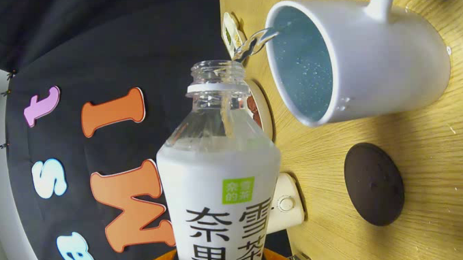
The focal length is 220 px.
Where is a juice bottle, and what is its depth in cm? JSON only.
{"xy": [218, 203], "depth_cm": 8.6}
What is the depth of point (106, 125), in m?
0.701
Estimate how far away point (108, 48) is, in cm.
72.7
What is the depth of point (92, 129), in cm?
70.4
